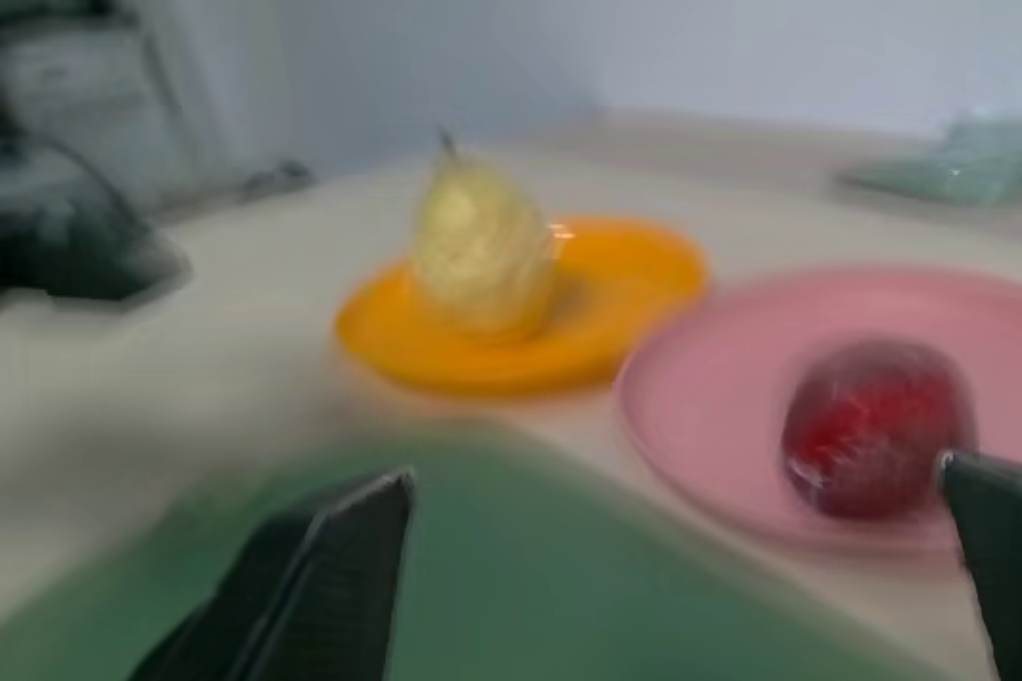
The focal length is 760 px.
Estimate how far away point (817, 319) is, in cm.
35.8
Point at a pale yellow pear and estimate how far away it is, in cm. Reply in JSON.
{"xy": [486, 246], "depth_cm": 34.5}
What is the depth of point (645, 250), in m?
0.440
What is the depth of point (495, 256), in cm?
34.7
